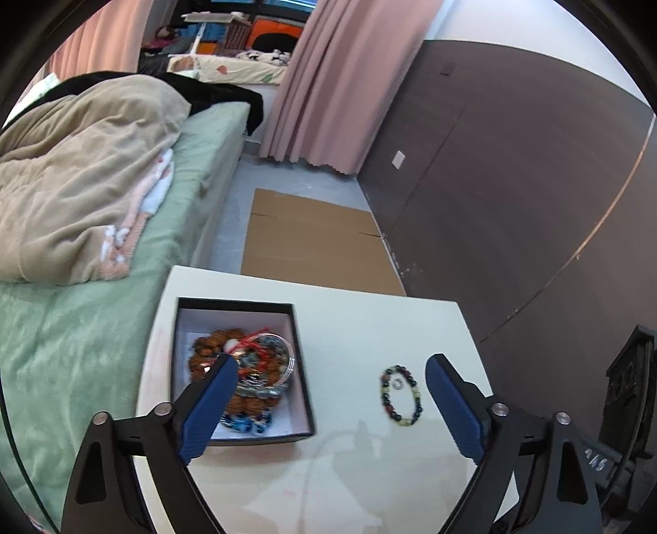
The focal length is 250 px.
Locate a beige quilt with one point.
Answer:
(82, 172)

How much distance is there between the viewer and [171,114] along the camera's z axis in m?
0.407

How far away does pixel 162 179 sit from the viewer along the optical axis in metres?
0.352

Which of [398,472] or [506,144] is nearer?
[398,472]

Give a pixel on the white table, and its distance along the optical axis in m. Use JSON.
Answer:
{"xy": [361, 320], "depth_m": 0.317}

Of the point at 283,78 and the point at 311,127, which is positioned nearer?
the point at 283,78

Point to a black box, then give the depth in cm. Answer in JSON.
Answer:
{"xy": [299, 372], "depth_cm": 19.1}

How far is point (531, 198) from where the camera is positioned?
531 millimetres

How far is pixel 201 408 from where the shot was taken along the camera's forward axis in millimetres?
70

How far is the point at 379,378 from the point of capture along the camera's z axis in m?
0.270

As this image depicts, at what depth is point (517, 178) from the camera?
57.5 cm

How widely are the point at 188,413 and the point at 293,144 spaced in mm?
1624

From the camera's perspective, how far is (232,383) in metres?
0.097

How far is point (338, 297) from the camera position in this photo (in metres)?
0.329

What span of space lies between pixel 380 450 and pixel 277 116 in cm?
155.0

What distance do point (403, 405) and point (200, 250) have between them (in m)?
0.528

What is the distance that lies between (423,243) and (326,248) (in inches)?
16.56

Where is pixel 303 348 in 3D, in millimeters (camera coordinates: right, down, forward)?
(-29, 67, 265)

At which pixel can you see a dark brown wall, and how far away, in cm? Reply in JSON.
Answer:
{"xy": [513, 185], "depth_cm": 59.0}

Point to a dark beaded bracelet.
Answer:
(400, 395)

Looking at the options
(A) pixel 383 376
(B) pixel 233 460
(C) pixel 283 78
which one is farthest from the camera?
(C) pixel 283 78

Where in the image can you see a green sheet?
(82, 328)

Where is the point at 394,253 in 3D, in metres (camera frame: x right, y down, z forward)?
(0.315, -0.156, 1.203)
